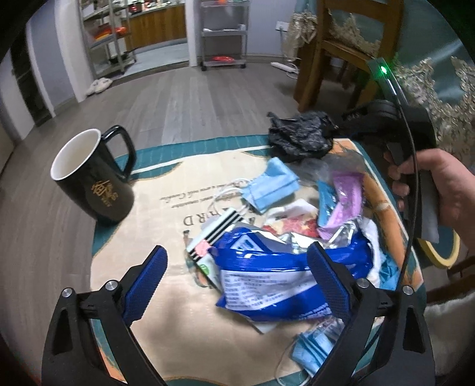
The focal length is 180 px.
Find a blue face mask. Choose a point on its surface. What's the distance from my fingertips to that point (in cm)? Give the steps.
Where the fingertips would meet: at (237, 243), depth ≈ 13.1 cm
Blue face mask: at (278, 183), depth ≈ 22.7 cm
Forward = object depth − fingertip depth = 22.7 − 13.1 = 9.6 cm
Right of the fingertips ≈ 5.0 cm
Down from the fingertips ≈ -5.1 cm
Distance = √(forward² + right² + down²) = √(9.6² + 5.0² + (-5.1)²) = 12.0 cm
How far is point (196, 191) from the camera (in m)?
0.251
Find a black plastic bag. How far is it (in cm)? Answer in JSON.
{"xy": [305, 136], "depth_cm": 25.6}
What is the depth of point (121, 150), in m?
0.631
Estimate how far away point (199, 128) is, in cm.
69.9
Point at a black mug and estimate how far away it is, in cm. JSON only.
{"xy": [85, 169], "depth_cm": 13.5}
